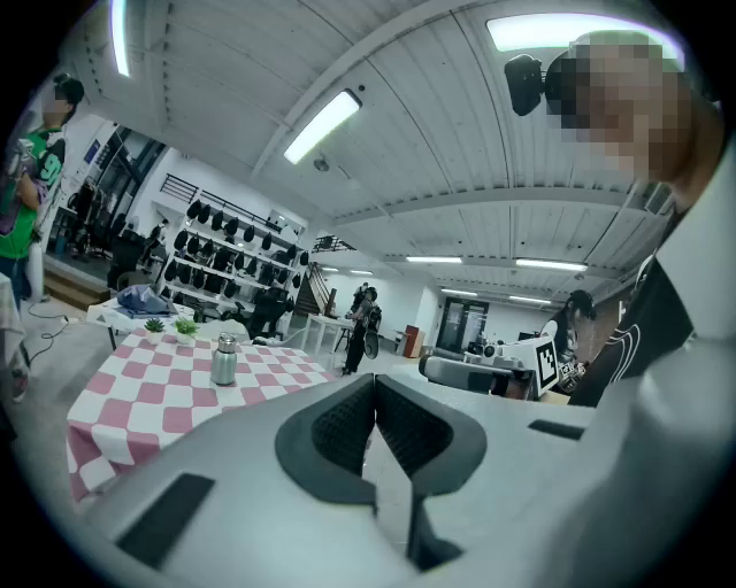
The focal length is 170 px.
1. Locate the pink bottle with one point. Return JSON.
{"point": null}
